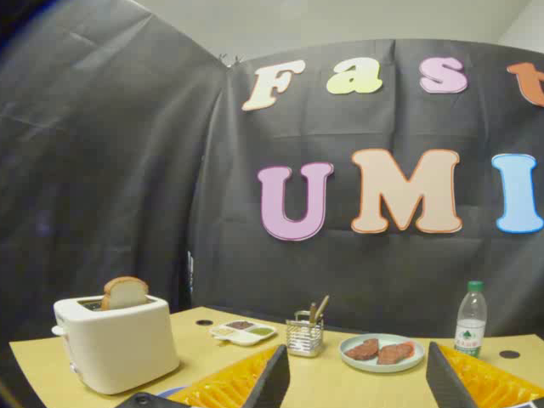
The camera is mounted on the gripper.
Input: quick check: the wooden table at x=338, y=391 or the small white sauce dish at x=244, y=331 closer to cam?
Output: The wooden table.
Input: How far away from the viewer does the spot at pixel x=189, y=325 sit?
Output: That's 84.4 cm.
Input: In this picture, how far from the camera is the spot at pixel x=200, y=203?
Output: The depth is 123.2 cm.
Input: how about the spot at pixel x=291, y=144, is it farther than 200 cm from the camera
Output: no
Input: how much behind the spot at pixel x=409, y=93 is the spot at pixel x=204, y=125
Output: About 40.4 cm further away.
